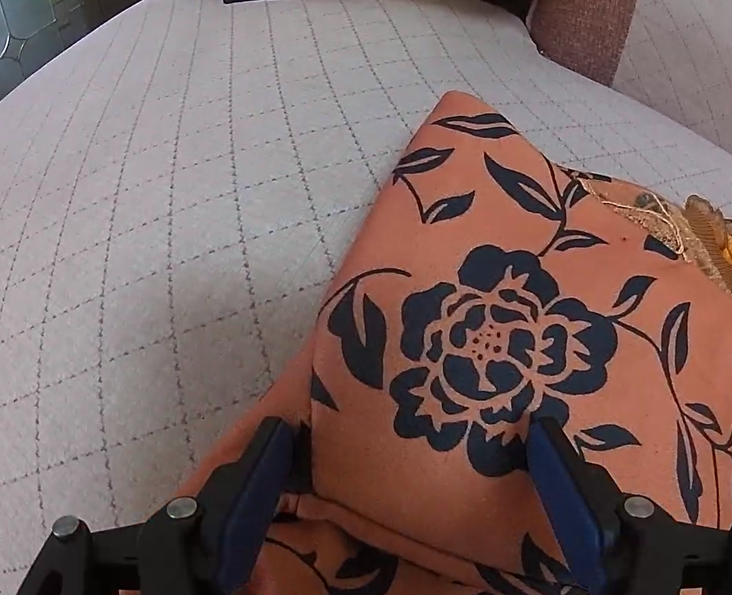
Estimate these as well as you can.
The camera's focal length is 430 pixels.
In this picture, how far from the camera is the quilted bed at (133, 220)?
Somewhere near 215 mm.
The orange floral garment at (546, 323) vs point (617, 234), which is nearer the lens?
It's the orange floral garment at (546, 323).
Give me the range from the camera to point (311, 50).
327 mm from the camera.
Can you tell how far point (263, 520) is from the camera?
88 mm from the camera.
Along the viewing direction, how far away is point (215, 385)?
That's 162 mm.
